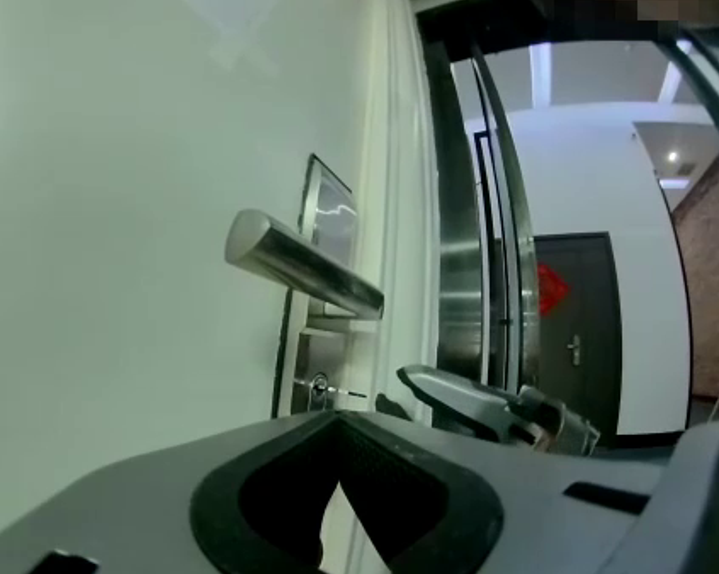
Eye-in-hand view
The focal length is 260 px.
Question: Say whether the spot at pixel column 320, row 386 sits closer to the lens than pixel column 332, row 185 does. Reply YES or NO.
Answer: YES.

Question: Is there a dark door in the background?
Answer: Yes, there is.

Question: is pixel column 364, row 337 nearer to camera compared to pixel column 446, row 185
Reply YES or NO.
Answer: YES.

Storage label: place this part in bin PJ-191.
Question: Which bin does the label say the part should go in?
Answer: Bin PJ-191

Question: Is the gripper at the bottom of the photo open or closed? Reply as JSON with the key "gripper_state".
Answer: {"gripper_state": "open"}

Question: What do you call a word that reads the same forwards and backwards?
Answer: A word that reads the same in both directions is called a palindrome.

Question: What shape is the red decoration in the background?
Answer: It looks like a diamond.

